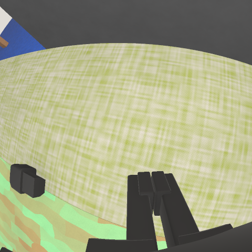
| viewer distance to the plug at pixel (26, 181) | 94 millimeters |
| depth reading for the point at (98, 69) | 116 millimeters |
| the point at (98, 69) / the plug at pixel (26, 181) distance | 109 millimeters |
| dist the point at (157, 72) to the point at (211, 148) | 65 millimeters |
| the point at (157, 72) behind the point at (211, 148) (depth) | 20 millimeters |
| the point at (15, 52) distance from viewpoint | 1816 millimeters |
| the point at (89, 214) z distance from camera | 92 millimeters |
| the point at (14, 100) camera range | 143 millimeters |
